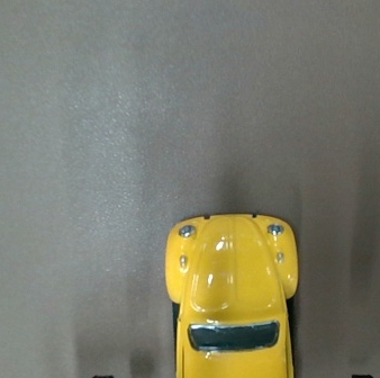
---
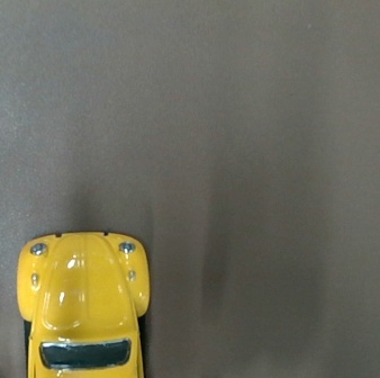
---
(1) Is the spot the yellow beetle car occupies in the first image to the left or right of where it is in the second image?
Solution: Right.
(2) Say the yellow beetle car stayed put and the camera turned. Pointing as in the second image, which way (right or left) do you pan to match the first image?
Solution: Left.
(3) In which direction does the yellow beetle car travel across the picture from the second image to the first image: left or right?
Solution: Right.
